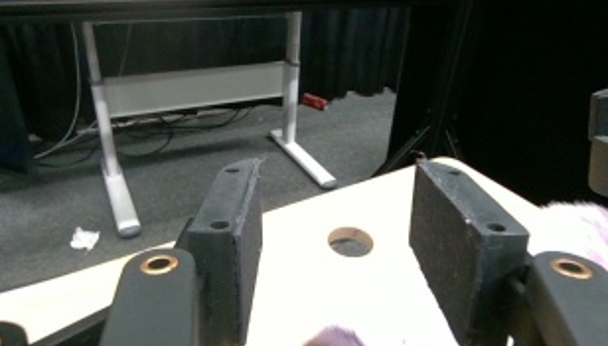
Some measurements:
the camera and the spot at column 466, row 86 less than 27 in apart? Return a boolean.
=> False
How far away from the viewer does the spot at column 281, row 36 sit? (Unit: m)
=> 2.022
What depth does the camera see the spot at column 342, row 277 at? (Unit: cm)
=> 41.0
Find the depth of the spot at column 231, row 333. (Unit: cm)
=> 7.8
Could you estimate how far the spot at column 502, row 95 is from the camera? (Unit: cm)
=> 134.2
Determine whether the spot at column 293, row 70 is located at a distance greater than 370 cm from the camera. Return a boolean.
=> False
